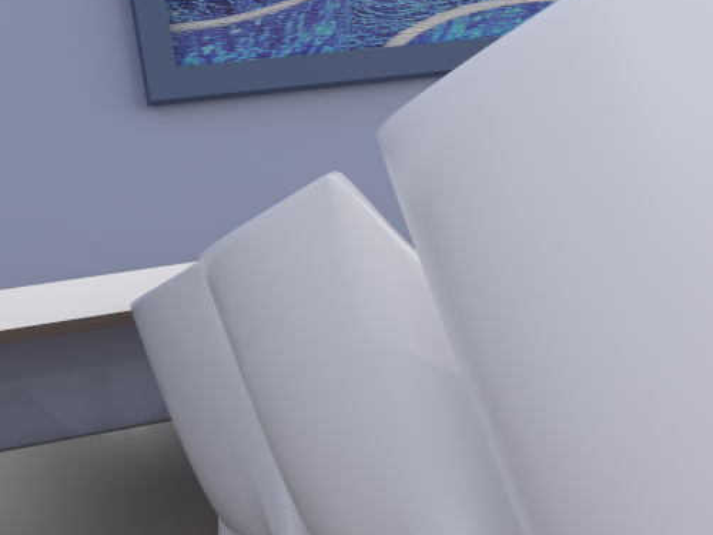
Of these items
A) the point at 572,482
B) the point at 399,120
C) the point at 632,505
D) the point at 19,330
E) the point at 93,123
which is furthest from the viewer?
the point at 93,123

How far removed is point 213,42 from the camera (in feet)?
8.18

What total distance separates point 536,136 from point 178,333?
1.09 metres

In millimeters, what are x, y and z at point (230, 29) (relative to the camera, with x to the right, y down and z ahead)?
(-248, -469, 2506)

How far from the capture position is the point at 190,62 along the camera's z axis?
2.48m

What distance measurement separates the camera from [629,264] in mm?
470

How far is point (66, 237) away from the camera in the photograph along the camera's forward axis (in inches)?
96.2

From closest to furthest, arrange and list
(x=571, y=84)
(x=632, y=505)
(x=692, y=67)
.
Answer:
1. (x=692, y=67)
2. (x=571, y=84)
3. (x=632, y=505)

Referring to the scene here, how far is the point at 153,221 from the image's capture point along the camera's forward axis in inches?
98.1

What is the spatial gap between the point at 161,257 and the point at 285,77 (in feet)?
1.42

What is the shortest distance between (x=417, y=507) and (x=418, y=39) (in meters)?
1.80

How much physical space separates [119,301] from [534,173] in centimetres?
157

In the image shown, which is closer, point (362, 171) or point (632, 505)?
point (632, 505)

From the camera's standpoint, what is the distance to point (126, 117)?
250 cm

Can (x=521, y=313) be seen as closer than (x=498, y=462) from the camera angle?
Yes

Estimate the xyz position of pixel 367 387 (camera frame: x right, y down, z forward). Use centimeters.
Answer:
(1, 9, 95)

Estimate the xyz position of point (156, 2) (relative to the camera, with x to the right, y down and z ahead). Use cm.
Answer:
(-39, -51, 247)

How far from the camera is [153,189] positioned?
2499 millimetres

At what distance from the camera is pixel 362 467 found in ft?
3.22

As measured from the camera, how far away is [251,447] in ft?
4.90

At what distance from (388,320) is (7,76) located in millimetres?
1712

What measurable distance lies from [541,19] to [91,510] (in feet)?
6.58

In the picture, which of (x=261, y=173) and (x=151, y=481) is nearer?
(x=151, y=481)
